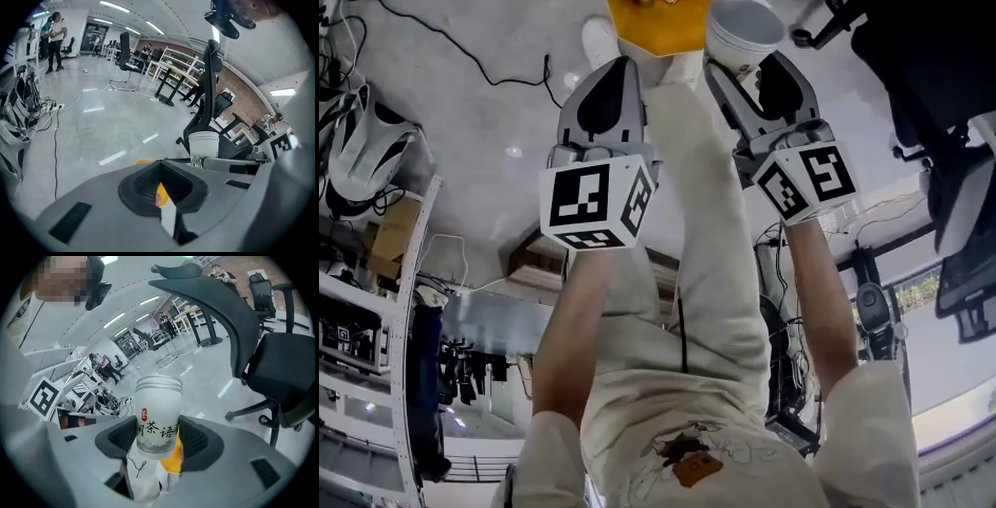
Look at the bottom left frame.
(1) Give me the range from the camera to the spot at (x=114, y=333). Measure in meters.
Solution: I'd estimate 4.487 m.
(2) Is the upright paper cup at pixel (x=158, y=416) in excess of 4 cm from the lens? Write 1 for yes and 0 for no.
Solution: 1
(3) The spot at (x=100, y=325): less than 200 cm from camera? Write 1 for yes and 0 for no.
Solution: 0
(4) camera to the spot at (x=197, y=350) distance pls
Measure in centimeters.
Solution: Roughly 124.6 cm from the viewpoint.
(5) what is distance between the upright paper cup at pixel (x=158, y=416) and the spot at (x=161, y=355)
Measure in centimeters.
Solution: 236.7 cm
